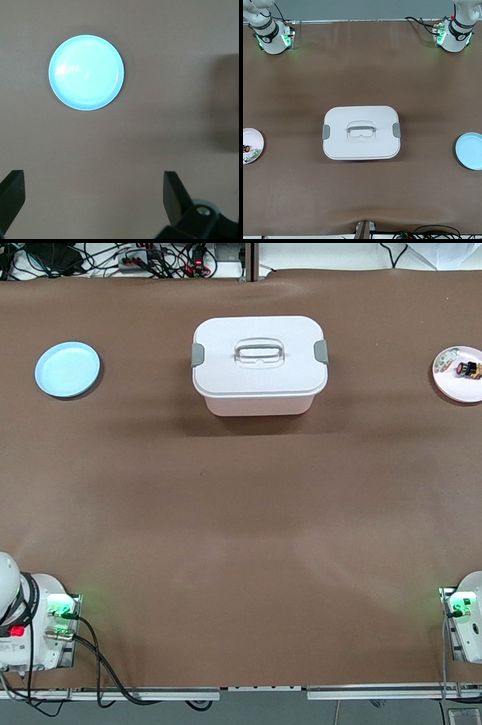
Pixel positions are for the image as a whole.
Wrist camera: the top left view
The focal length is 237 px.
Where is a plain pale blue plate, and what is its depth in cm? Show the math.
Pixel: (86, 73)
Endpoints: (59, 45), (113, 99)
Apparent size = √((113 - 59)² + (99 - 45)²) = 76 px
True size ≈ 18.8 cm
Depth = focal length × true size / apparent size = 237 × 18.8 / 76 = 58.6 cm
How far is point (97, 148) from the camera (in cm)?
60.9
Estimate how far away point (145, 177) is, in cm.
61.4
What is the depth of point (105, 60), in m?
0.595
